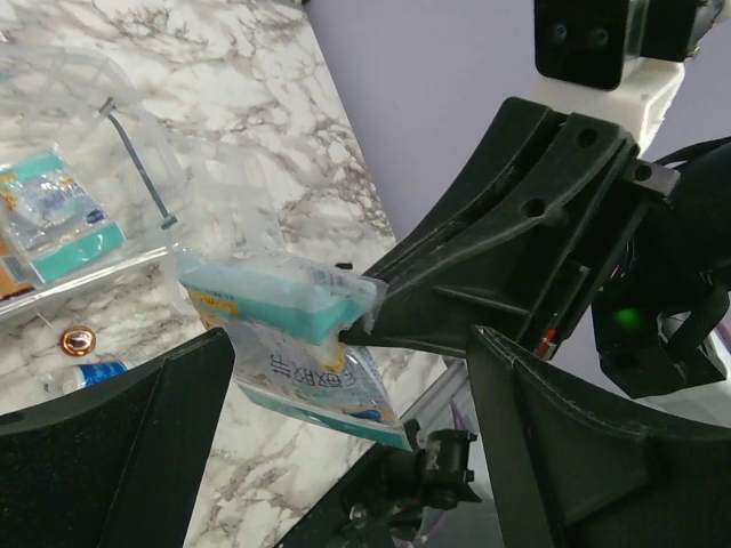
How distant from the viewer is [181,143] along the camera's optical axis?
52.1 centimetres

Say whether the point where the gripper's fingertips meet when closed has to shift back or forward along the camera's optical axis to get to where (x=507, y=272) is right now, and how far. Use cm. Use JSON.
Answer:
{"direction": "forward", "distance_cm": 3.4}

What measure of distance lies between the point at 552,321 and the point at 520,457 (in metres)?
0.093

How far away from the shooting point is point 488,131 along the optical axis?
7.35 inches

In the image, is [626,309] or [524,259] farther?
[626,309]

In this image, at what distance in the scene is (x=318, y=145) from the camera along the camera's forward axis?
2.379 feet

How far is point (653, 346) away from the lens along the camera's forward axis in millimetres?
254

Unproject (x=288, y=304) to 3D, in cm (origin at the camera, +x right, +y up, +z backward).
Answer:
(-2.4, -0.7, -13.2)

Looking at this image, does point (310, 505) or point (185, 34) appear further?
point (185, 34)

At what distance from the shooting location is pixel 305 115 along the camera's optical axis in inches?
28.37

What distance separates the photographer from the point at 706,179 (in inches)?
8.11

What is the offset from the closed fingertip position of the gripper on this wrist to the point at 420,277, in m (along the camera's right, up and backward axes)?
(0.024, 0.019, -0.002)

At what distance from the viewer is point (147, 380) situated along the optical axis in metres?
0.095

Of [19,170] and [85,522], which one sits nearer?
[85,522]

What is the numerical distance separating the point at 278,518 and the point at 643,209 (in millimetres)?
470

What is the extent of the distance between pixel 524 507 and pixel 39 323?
1.334 feet

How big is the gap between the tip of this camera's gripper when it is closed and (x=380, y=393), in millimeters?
24

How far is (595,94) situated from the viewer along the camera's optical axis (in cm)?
18.7

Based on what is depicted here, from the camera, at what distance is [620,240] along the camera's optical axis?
177mm

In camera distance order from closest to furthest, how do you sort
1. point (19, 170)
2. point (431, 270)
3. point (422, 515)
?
point (431, 270) < point (19, 170) < point (422, 515)

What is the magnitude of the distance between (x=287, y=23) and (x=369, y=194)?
0.319 m

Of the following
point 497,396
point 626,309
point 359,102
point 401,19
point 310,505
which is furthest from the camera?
point 359,102

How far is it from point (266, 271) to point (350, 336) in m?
0.033

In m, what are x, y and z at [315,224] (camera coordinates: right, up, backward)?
(-0.080, 0.083, -0.666)

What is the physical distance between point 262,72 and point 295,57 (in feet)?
0.339

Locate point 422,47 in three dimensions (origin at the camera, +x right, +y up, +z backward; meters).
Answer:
(0.089, 0.397, -0.759)

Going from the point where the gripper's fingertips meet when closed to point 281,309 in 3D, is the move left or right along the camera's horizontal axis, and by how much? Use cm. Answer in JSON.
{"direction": "left", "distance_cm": 1.9}
